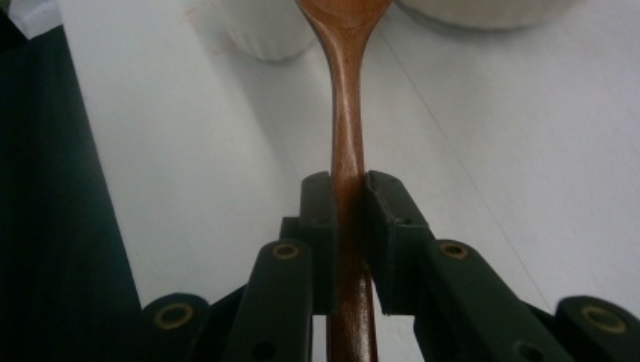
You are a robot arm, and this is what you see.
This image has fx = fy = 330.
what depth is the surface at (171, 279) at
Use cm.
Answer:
Somewhere near 18.3 centimetres.
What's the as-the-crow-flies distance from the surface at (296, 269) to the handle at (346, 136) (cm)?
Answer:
They're about 4.4 centimetres apart.
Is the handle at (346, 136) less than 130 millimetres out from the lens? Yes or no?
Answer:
Yes
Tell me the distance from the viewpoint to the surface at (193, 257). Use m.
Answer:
Around 0.185 metres.
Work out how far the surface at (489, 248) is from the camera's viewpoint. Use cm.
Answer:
About 18.2 centimetres from the camera.
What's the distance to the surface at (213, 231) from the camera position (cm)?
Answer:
I'd estimate 18.9 centimetres.
